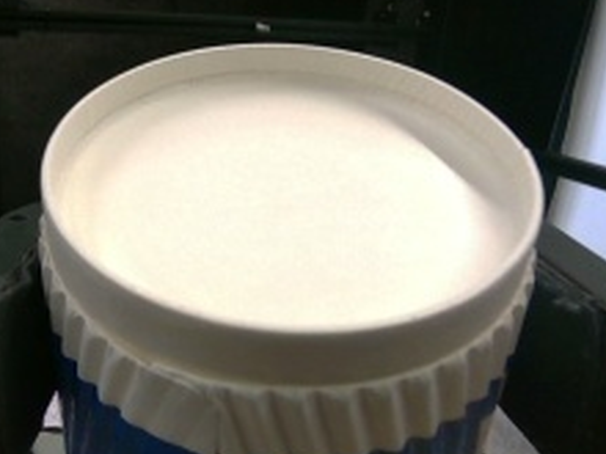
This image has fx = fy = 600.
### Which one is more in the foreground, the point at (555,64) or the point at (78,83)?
The point at (78,83)

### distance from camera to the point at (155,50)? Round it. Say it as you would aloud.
One hundred twenty-four centimetres

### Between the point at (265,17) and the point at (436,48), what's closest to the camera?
The point at (265,17)

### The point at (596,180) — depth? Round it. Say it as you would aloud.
One hundred twenty-seven centimetres

